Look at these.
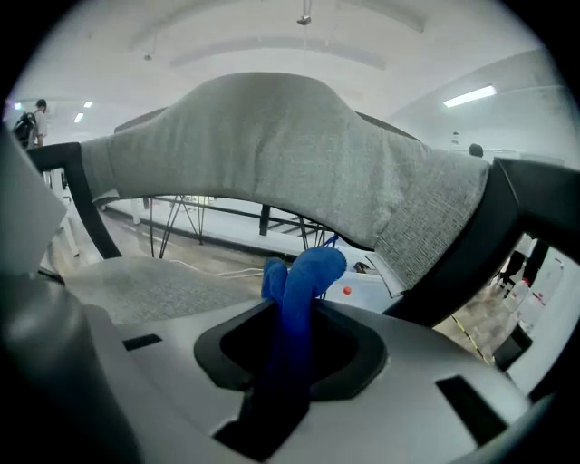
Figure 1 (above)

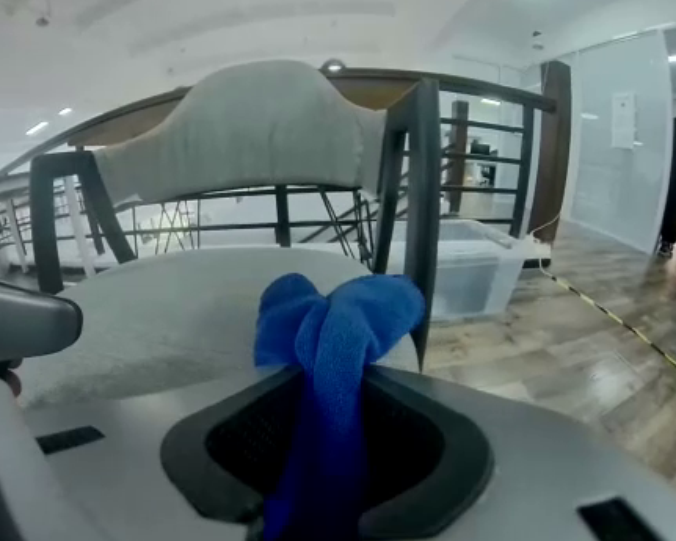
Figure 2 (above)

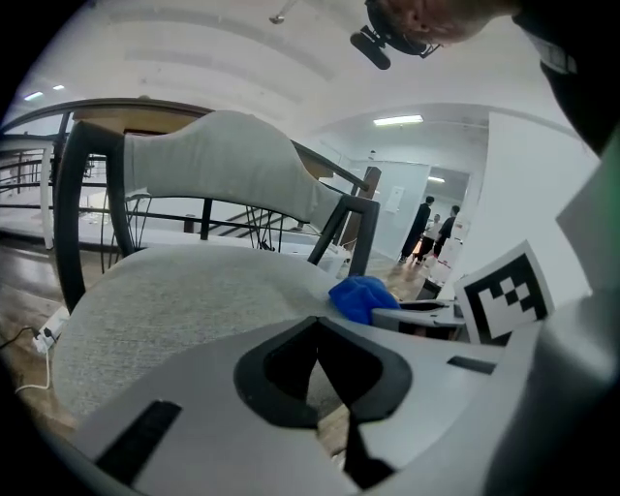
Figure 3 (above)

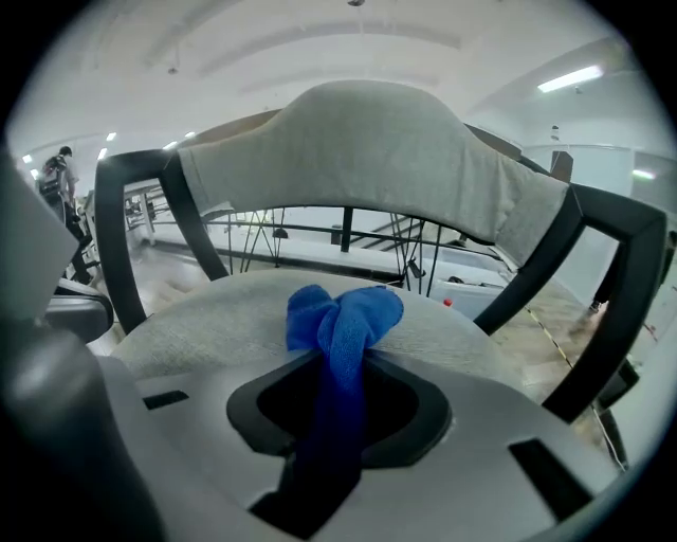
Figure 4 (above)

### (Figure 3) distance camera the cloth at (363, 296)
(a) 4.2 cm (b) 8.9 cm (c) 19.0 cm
c

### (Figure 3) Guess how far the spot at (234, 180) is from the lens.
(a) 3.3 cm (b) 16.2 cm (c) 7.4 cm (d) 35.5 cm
d

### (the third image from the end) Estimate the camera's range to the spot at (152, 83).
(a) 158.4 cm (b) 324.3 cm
b

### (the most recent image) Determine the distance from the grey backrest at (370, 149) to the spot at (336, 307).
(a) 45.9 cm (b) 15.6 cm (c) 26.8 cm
c

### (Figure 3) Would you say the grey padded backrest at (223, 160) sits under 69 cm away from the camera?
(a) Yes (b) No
a

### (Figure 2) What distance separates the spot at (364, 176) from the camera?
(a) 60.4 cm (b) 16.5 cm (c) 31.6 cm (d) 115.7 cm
c

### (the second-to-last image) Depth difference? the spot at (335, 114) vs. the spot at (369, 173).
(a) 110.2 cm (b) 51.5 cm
b

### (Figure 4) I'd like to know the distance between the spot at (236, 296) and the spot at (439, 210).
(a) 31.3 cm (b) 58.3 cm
a

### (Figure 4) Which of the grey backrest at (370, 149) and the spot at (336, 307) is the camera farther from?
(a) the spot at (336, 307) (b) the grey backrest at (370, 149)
b

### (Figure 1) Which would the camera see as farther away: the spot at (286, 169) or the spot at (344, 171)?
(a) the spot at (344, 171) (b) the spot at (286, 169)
b

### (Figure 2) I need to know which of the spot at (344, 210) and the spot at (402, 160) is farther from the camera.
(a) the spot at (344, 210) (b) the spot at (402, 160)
a

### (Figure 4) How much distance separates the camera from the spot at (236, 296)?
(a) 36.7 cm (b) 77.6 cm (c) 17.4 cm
c

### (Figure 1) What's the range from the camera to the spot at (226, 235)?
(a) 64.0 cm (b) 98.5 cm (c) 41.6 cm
b

